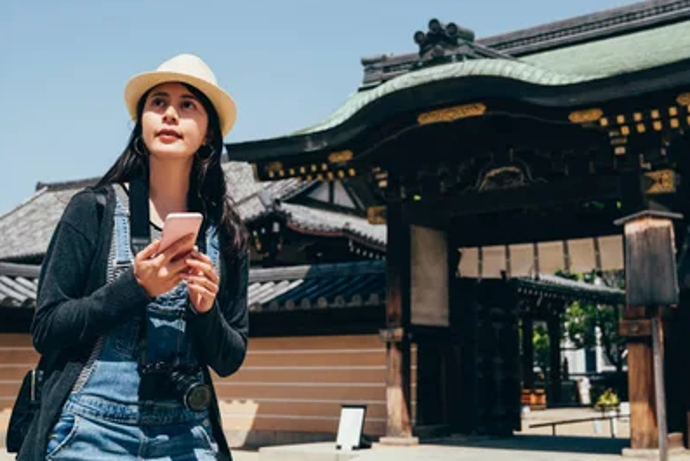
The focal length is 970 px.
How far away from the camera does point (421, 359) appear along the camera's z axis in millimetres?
13630

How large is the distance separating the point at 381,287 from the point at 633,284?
5223mm

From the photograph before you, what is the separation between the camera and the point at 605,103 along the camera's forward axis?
10585 millimetres

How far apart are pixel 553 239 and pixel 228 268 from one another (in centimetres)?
1152

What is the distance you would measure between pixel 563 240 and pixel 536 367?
973 inches

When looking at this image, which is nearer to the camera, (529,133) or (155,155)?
(155,155)

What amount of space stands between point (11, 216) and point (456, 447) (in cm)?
2104

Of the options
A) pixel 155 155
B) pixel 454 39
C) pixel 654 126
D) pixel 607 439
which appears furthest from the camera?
pixel 607 439

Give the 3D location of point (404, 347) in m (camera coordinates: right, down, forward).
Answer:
(0.78, 1.53, 12.78)

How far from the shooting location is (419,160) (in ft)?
42.8

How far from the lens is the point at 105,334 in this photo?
2453mm

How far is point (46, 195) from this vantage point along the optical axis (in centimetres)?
3078

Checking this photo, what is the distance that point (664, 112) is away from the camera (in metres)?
10.2

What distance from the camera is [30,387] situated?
250 cm

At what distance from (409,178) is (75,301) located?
435 inches

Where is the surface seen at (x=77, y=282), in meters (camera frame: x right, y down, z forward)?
(-0.69, 0.13, 2.51)

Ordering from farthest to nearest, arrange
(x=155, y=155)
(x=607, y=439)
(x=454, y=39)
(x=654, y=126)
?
(x=607, y=439)
(x=454, y=39)
(x=654, y=126)
(x=155, y=155)

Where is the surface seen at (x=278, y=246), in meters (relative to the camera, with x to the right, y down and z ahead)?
(-1.39, 0.33, 20.50)

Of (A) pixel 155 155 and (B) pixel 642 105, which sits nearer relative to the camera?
(A) pixel 155 155

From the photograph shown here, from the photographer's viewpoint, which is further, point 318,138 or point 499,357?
point 499,357

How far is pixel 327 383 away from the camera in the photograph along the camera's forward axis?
1453 centimetres

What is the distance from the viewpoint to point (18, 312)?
1533 cm

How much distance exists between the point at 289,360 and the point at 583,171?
5.42 meters
